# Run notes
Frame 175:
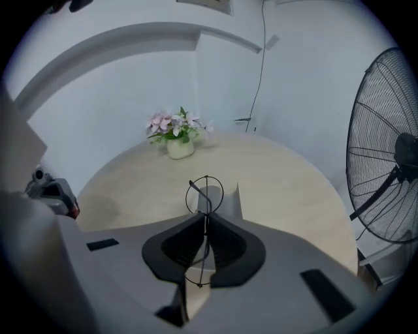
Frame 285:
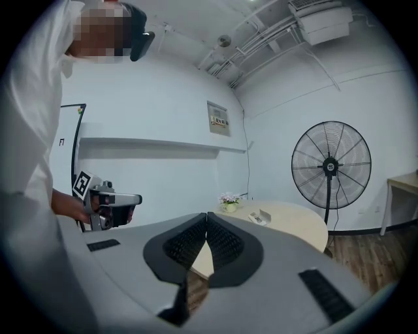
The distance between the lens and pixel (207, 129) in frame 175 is 12 in.
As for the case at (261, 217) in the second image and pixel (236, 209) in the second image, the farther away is pixel (236, 209) in the second image.
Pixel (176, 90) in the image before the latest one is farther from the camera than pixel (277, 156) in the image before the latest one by 12 in.
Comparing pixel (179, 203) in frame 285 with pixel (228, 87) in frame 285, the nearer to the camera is pixel (179, 203) in frame 285.
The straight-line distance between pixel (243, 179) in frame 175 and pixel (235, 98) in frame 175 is 37 in.
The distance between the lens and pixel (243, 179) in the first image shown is 11 in.
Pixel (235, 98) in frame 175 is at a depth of 34 in.
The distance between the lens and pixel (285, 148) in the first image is 17 in.
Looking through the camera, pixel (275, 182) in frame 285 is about 60 in away.
